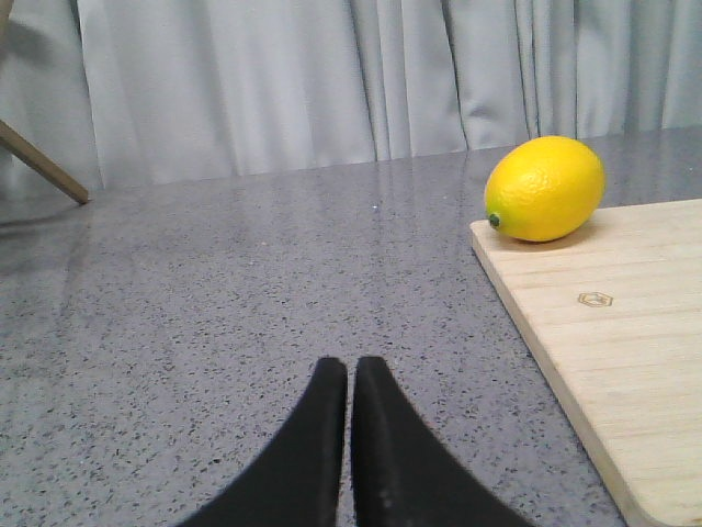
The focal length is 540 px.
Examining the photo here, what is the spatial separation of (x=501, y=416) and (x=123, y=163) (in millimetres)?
638

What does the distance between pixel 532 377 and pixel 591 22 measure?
578 millimetres

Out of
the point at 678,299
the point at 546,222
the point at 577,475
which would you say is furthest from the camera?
the point at 546,222

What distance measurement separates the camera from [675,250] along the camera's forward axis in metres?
0.34

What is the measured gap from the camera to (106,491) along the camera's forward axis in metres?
0.23

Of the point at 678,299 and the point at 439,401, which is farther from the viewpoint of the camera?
the point at 678,299

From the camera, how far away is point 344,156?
2.410 feet

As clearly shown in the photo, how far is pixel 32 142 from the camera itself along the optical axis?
2.338 feet

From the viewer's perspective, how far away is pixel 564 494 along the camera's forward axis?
20.1 cm

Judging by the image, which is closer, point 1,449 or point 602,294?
point 1,449

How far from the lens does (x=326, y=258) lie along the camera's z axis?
43.6 centimetres

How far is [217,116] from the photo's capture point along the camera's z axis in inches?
28.40

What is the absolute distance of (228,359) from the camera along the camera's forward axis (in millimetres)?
311

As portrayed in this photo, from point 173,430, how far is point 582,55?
2.197 ft

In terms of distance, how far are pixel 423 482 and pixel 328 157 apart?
68.3cm

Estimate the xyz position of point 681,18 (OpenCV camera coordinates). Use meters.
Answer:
(0.404, -0.274, 0.668)

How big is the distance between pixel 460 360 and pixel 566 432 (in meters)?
0.07

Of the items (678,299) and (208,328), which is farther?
(208,328)

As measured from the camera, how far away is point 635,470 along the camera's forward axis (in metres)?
0.19

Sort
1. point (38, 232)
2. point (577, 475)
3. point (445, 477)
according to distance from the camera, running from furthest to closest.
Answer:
point (38, 232) → point (577, 475) → point (445, 477)

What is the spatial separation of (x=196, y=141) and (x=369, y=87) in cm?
23.9

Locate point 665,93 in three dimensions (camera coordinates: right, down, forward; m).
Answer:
(0.407, -0.192, 0.710)

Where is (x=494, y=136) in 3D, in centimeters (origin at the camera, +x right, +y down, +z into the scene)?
(19.0, -14.0, 72.5)
